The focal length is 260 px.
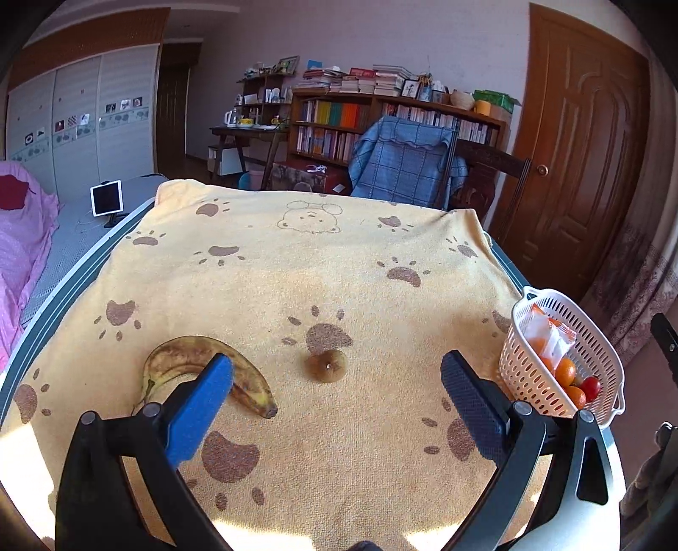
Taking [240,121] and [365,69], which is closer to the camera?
[365,69]

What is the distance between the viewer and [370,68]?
141.6 centimetres

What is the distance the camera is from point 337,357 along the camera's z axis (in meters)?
0.202

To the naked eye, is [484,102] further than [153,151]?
No

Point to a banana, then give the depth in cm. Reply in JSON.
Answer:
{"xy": [185, 351], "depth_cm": 17.9}

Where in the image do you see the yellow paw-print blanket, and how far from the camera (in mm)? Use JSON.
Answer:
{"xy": [318, 263], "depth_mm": 327}

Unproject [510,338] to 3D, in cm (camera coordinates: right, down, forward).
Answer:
(16.1, 5.5, 19.9)

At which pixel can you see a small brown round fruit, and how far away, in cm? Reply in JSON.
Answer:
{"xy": [326, 367], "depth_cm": 19.8}

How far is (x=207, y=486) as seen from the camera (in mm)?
119

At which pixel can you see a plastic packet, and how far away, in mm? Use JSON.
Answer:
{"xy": [551, 335], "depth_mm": 204}

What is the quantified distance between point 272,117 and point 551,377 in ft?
9.282

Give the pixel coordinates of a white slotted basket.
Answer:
[593,339]

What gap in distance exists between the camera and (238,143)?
2.701m

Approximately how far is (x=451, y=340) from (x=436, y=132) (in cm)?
118.6

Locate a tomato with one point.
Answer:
[590,387]

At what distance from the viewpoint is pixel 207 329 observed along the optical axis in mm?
226

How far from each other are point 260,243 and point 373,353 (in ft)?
0.707

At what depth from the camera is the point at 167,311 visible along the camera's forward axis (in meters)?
0.231

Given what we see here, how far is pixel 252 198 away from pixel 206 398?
1.427 ft

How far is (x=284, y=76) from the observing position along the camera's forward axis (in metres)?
1.984

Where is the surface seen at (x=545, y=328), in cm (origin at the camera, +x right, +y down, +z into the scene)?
(22.5, 5.2, 21.2)

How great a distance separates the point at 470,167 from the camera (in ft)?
3.491

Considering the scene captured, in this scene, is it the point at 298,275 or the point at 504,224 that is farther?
the point at 504,224
